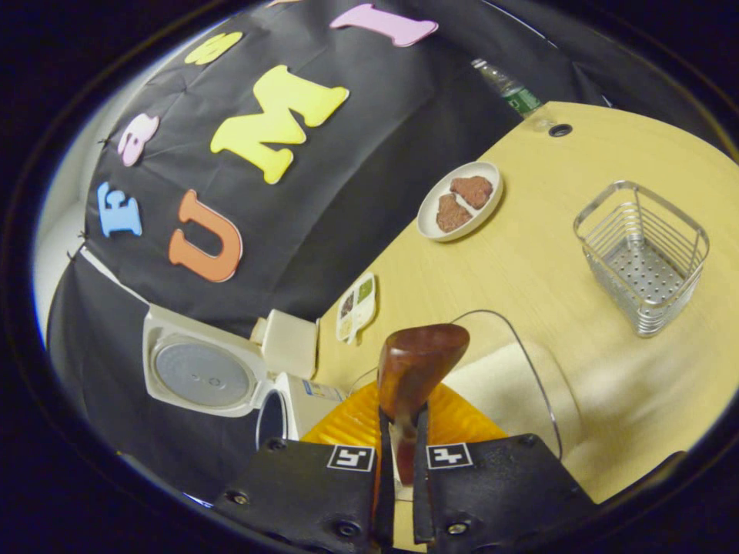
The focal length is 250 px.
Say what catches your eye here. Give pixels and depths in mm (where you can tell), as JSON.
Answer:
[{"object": "counter", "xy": [597, 146]}, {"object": "wooden spoon", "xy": [414, 370], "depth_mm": 78}]

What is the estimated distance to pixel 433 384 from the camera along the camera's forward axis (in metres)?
0.085

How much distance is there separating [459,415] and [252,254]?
800mm

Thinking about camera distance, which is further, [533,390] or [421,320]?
[421,320]

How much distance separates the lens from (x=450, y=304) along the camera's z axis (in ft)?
1.158

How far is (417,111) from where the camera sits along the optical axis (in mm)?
498

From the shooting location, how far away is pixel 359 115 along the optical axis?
520mm

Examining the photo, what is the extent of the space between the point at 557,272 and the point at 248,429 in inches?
50.57

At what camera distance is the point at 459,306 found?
335 millimetres

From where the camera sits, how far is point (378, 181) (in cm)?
62.4

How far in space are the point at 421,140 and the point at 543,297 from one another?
0.544 m

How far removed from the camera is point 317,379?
0.608 meters

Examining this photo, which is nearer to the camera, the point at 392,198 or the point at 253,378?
the point at 253,378

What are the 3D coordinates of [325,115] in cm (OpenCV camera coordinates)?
(-13.5, -49.2, 52.4)

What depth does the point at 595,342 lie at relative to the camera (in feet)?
0.483

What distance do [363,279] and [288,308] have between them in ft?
1.241

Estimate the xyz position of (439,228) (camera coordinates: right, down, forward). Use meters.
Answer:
(0.135, -0.110, 0.465)

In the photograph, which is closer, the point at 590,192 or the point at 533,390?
the point at 533,390
